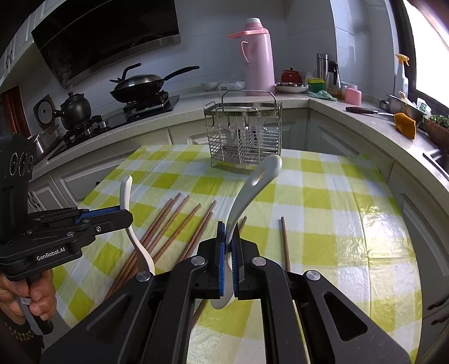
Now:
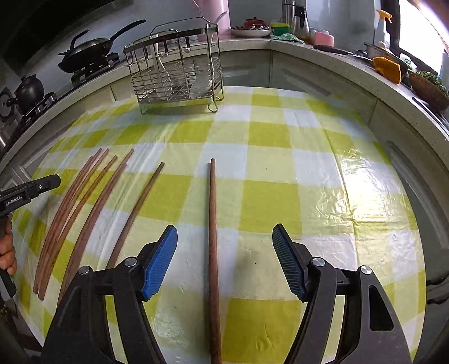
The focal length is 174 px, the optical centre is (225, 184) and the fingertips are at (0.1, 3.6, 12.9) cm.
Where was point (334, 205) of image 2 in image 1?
[357, 248]
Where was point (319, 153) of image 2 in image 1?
[349, 212]
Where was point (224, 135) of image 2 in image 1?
[286, 198]
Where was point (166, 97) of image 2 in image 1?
[239, 160]
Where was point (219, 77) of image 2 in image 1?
[277, 146]
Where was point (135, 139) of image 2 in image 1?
[213, 190]
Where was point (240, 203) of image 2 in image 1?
[302, 247]
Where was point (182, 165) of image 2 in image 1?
[260, 219]
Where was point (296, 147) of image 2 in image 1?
[334, 208]
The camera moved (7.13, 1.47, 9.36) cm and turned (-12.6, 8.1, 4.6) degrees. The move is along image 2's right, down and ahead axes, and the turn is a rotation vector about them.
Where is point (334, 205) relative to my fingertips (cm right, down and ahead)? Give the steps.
Same point in image 1: (357, 248)
Lens distortion: too large to triangulate
Depth ~ 15.4 cm
Right of the camera ~ 11.4 cm
Down from the camera ~ 2.1 cm
From the fingertips = (right, down, depth) - fingertips = (11.4, 2.1, 15.4) - (0.1, 3.6, 12.9) = (11.3, -1.5, 2.5) cm
Between the fingers? no
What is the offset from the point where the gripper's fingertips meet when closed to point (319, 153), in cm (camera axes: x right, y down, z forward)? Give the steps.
Same point in image 1: (349, 212)
Lens distortion: too large to triangulate
Depth ~ 20.1 cm
Right of the camera ~ 12.3 cm
Down from the camera ~ -4.2 cm
From the fingertips = (right, down, depth) - fingertips = (12.3, -4.2, 20.1) - (0.1, 3.6, 12.9) = (12.2, -7.8, 7.2) cm
Between the fingers? no
